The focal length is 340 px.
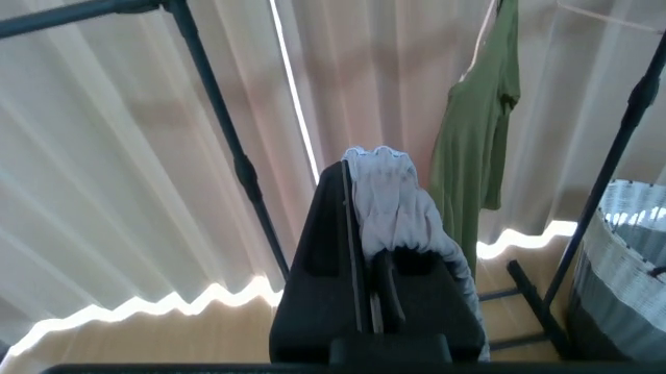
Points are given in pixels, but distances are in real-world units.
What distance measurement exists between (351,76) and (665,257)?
0.989m

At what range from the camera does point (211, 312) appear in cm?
133.5

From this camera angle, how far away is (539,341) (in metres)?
1.061

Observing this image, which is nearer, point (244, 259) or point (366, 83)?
point (366, 83)

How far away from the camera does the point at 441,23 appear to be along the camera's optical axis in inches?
30.25

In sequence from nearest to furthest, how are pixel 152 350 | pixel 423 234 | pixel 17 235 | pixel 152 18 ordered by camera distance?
pixel 423 234 < pixel 152 18 < pixel 17 235 < pixel 152 350

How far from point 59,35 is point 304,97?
20.47 inches

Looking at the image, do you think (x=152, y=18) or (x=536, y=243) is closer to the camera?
(x=152, y=18)

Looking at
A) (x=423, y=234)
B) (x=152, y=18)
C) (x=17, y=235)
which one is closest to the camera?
(x=423, y=234)

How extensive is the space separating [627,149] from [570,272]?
41.7 centimetres

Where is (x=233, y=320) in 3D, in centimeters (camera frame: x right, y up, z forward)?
(-38.2, -51.6, 130.3)

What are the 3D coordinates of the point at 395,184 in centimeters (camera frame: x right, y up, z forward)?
(2.2, 0.1, 11.9)

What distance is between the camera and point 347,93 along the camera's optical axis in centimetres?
85.7

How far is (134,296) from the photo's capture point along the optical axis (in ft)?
4.189

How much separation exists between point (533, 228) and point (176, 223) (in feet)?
4.129

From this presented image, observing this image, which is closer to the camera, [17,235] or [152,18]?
[152,18]

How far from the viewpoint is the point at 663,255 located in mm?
933

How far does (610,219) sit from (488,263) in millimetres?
423

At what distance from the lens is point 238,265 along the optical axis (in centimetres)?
123.3

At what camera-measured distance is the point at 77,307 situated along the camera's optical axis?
4.179ft

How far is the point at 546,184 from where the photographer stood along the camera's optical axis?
1130 mm

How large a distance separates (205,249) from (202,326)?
14.11 inches

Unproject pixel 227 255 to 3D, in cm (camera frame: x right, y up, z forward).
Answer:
(-37.2, -24.3, 119.7)
